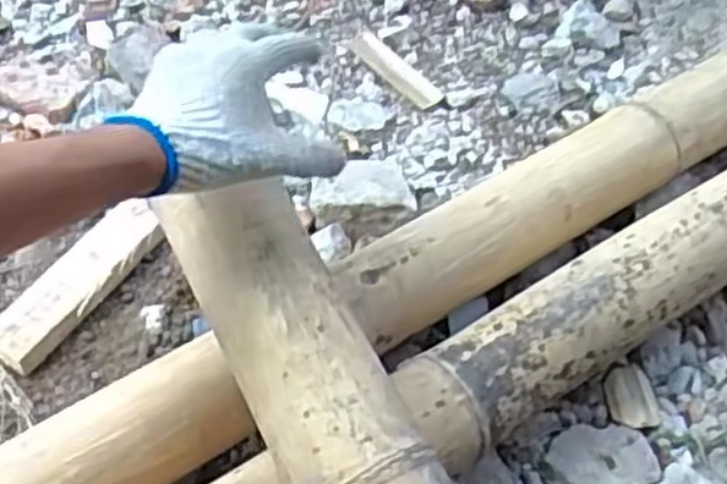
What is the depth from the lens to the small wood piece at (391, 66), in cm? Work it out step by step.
Edge pixels: (354, 37), (438, 106)
Physical size parallel to the image plane ≈ 12.7 cm
Size in the image = sqrt((438 - 354)^2 + (106 - 37)^2) = 109 px
Focal length ≈ 890 px
Depth = focal length * physical size / size in the image = 890 * 12.7 / 109 = 103.7 cm
